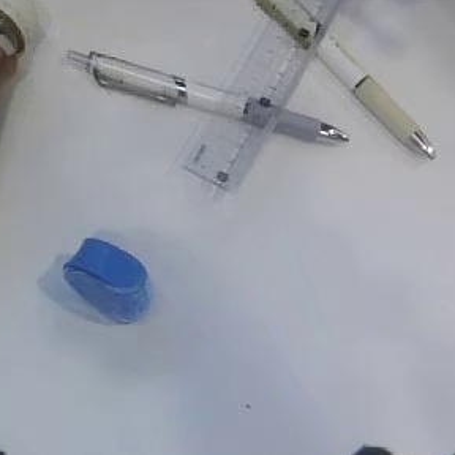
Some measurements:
Q: Pushing the blue sharpener from its left side in the image, would it travel toward the middle or the edge of the photo?
A: the middle
Q: If the robot kept only the right half of the image, would the blue sharpener still be visible?
A: no
